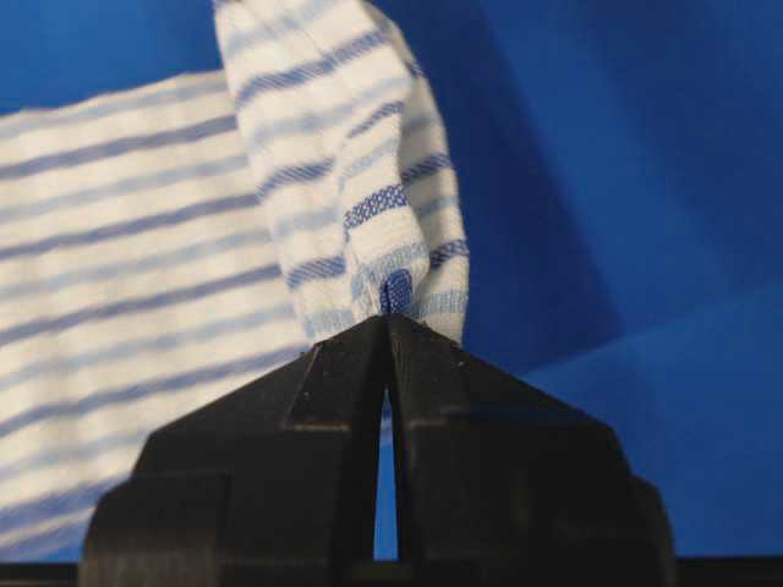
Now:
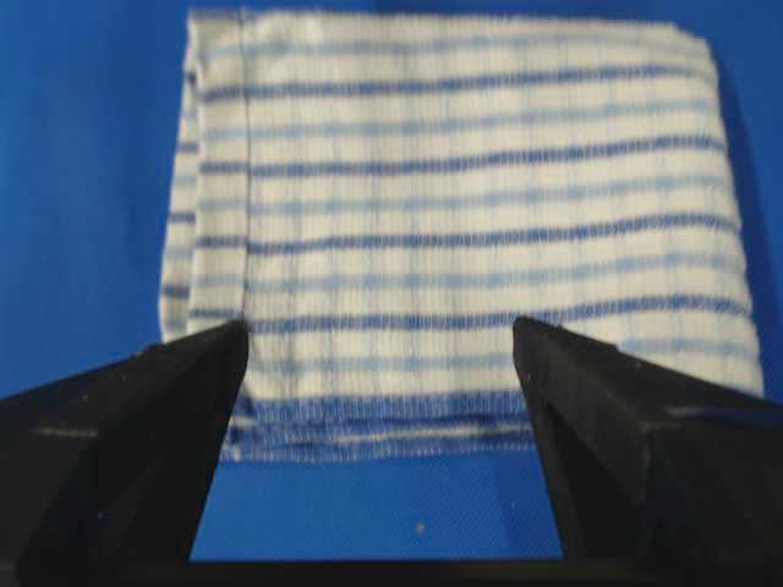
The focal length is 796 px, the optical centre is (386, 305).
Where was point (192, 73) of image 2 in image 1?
out of view
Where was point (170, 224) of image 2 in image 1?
out of view
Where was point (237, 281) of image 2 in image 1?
out of view
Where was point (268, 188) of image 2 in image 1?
out of view
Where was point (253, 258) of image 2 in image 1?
out of view
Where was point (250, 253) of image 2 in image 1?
out of view
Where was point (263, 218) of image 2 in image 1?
out of view
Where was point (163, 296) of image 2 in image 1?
out of view
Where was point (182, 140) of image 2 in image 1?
out of view
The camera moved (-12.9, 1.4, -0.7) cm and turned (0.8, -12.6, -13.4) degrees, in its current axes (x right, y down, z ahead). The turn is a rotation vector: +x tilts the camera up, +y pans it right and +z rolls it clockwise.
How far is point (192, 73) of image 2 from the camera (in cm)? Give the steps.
Same point in image 1: out of view, so can't triangulate
Depth by eye ≈ 26.8 cm
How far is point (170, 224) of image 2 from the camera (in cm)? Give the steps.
Same point in image 1: out of view, so can't triangulate
Depth by eye ≈ 25.5 cm
